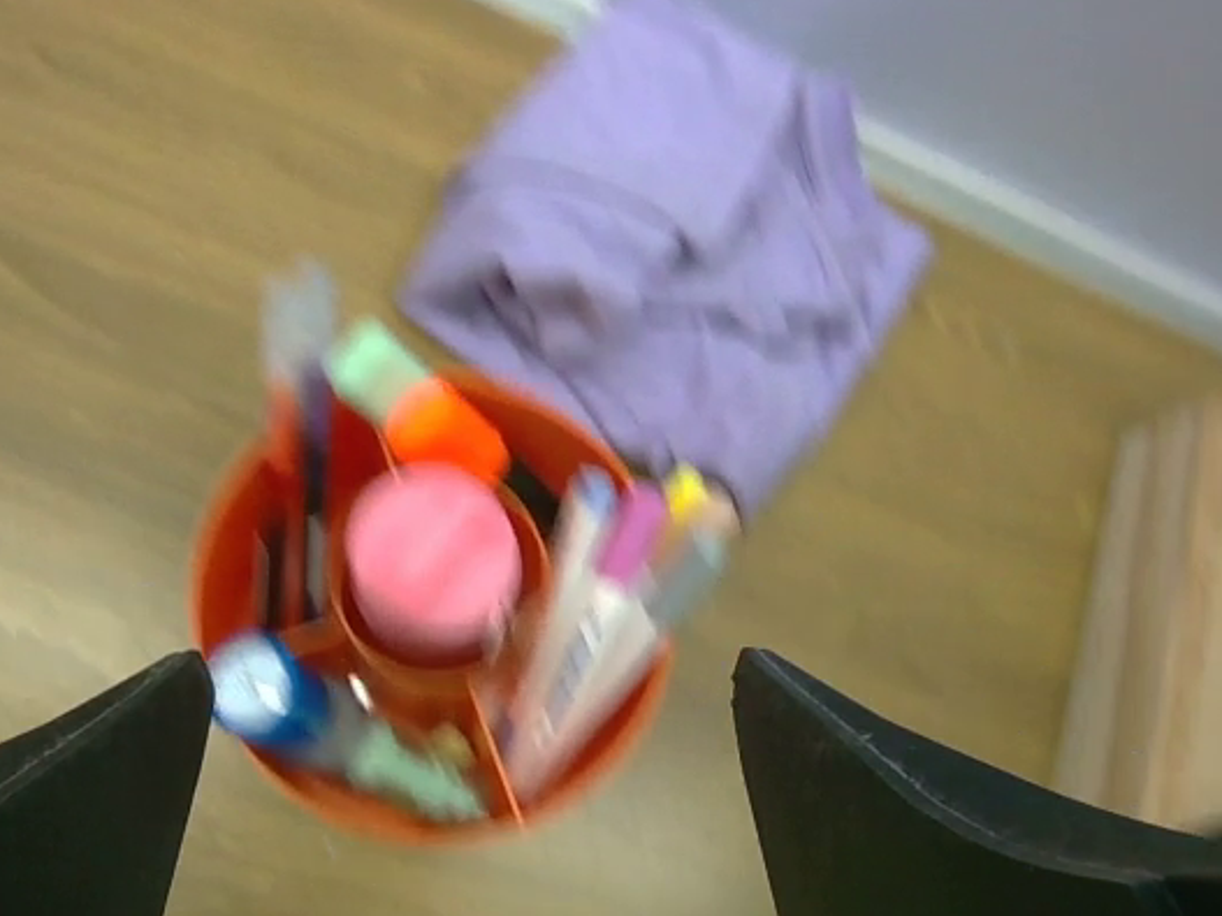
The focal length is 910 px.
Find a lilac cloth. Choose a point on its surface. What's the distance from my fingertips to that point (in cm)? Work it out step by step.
Where the fingertips would meet: pixel (467, 675), depth ≈ 14.9 cm
Lilac cloth: pixel (666, 249), depth ≈ 38.3 cm
Forward = object depth - fingertip depth = 38.3 - 14.9 = 23.4 cm
Right of the fingertips ≈ 7.4 cm
Down from the fingertips ≈ -14.8 cm
Straight-line distance = √(forward² + right² + down²) = √(23.4² + 7.4² + (-14.8)²) = 28.7 cm
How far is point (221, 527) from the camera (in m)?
0.28
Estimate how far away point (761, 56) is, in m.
0.44
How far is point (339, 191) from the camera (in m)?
0.42
